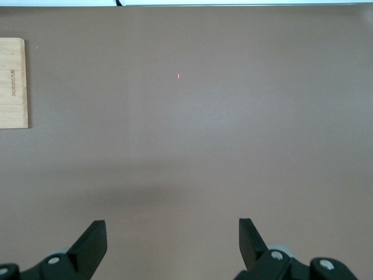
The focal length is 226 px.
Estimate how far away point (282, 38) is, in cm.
63.0
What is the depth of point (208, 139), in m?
0.633
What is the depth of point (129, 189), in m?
0.630
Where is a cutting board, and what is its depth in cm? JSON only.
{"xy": [14, 81], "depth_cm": 58.8}
